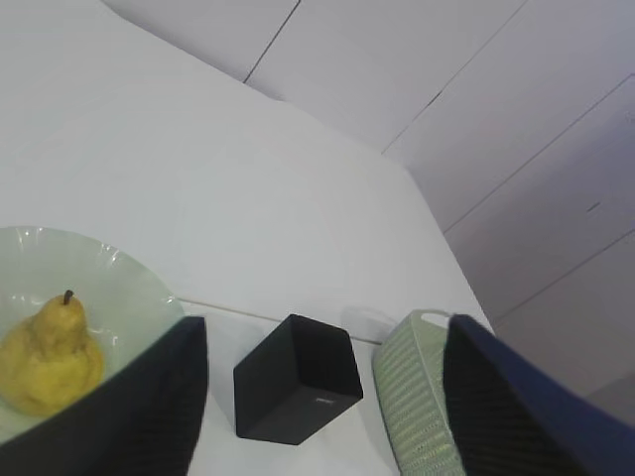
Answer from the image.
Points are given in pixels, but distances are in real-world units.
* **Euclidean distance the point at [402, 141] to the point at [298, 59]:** 36.1 cm
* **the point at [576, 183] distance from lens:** 148.3 cm
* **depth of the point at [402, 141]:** 123.2 cm
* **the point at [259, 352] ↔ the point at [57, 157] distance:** 32.2 cm
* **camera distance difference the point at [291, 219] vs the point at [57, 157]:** 21.5 cm
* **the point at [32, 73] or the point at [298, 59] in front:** the point at [32, 73]
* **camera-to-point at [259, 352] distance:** 47.9 cm
